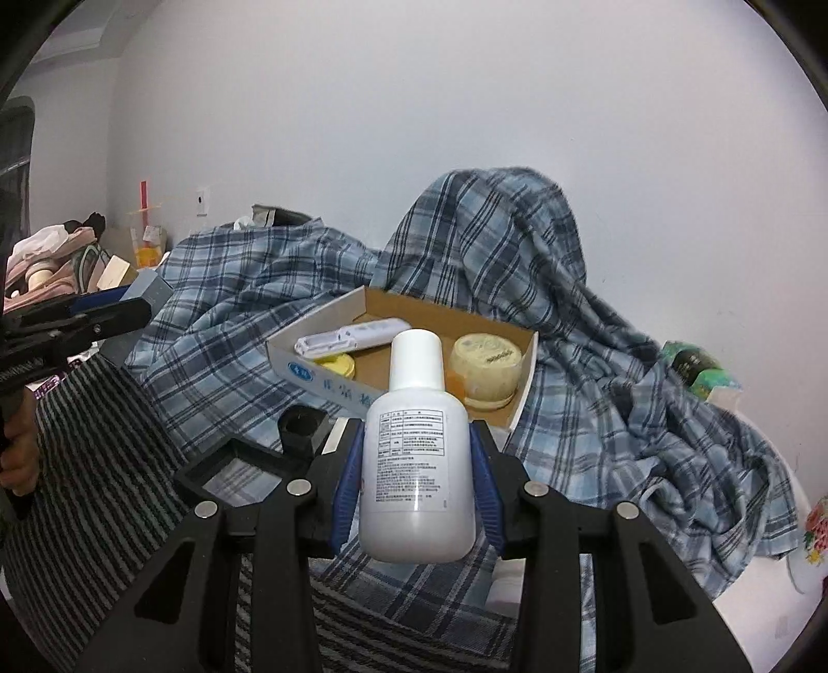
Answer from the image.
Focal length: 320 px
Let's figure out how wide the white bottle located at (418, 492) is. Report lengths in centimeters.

Best guess: 3.5 cm.

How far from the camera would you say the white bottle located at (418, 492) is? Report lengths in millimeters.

Somewhere near 86 mm.

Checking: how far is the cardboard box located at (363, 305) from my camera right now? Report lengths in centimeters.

44.1 cm from the camera.

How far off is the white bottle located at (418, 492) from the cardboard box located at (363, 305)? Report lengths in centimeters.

Best guess: 37.5 cm.

